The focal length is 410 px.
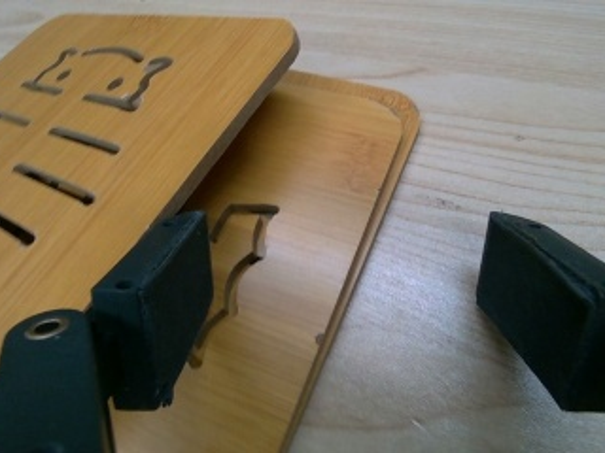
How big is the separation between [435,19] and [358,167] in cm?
8.3

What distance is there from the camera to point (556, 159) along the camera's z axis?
121 millimetres

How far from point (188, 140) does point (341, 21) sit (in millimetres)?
100

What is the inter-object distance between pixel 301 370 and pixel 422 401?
0.094 feet

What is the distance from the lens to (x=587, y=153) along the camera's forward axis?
120 millimetres

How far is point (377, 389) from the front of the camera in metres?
0.096

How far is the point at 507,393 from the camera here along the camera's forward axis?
0.092 metres

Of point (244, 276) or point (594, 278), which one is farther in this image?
point (244, 276)

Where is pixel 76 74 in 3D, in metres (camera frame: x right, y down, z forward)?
(-0.078, -0.053, 0.143)

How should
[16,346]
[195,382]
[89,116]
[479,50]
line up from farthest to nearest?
[479,50] → [89,116] → [195,382] → [16,346]

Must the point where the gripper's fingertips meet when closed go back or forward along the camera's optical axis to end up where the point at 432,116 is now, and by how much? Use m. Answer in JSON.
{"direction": "forward", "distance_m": 0.023}

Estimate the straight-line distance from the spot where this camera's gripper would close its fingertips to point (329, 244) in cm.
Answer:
0.5

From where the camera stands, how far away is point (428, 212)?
118 millimetres

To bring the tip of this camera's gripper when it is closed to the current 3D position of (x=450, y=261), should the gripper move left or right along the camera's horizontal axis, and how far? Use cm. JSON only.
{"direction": "right", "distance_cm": 2.8}

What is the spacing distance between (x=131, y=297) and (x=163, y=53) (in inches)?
3.60

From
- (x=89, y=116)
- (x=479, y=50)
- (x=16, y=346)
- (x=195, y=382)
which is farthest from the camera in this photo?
(x=479, y=50)

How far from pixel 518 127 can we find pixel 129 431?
0.135 metres

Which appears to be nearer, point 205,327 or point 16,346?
point 16,346

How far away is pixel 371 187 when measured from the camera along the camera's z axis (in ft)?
0.384

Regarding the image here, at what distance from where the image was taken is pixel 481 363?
3.77 inches

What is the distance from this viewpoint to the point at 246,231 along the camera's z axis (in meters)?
0.115

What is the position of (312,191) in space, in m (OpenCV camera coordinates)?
(0.003, -0.010, 0.119)

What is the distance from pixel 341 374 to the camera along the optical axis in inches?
3.90

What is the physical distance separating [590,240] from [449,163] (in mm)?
43

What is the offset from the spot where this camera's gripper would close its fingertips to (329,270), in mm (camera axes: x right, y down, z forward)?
(-5, 5, -6)

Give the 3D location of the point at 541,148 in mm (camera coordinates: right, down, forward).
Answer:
(73, -24, 123)

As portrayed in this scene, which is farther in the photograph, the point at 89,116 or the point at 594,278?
the point at 89,116
